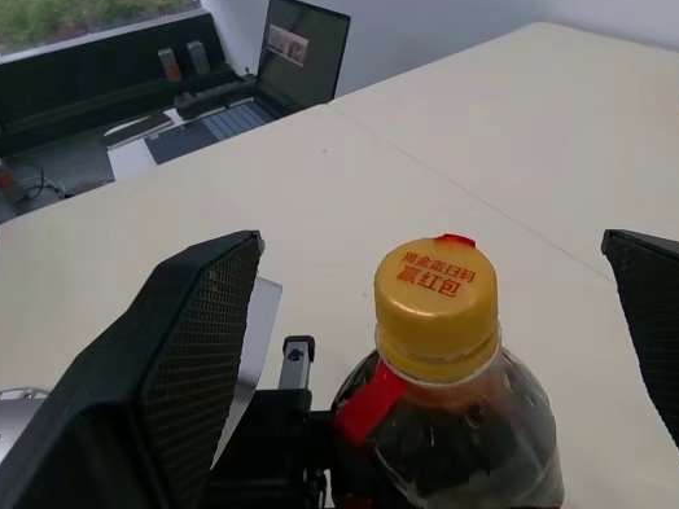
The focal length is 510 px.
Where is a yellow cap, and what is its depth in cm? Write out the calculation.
Pixel: (436, 292)
Endpoints: (434, 239), (438, 382)
Apparent span = sqrt((438 - 434)^2 + (382 - 239)^2) = 143 px
True span ≈ 3.1 cm
Depth = focal length * true span / apparent span = 510 * 3.1 / 143 = 11.1 cm
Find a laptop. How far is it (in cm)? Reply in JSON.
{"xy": [303, 36], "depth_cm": 94.2}
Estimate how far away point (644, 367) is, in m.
0.089
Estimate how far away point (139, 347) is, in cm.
6.1
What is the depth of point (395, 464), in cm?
12.0
